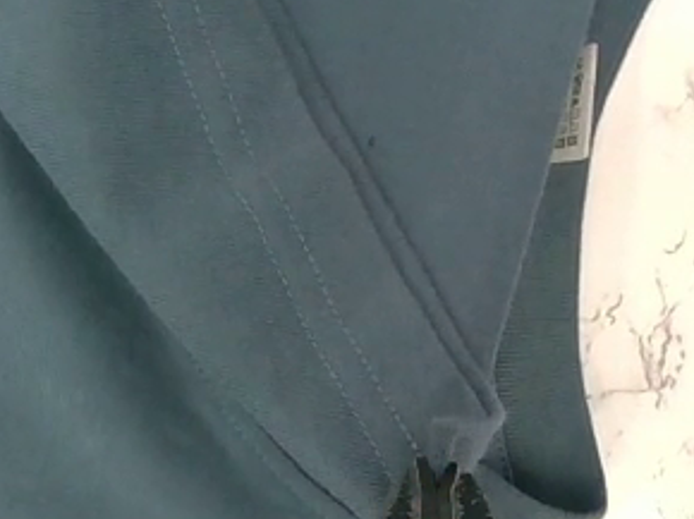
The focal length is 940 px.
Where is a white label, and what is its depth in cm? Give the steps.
Location: (577, 101)
Edge pixels: (568, 164), (595, 43)
Apparent span = sqrt((595 - 568)^2 + (164 - 43)^2) = 124 px
Actual span ≈ 2.8 cm
Depth = focal length * actual span / apparent span = 940 * 2.8 / 124 = 21.2 cm
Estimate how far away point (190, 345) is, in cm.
19.5
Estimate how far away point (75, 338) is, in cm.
19.5
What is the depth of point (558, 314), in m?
0.217
